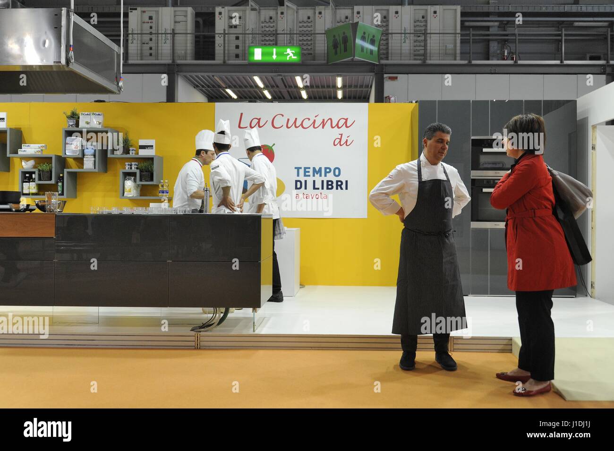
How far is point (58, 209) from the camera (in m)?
3.82
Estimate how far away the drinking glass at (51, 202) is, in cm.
377.5
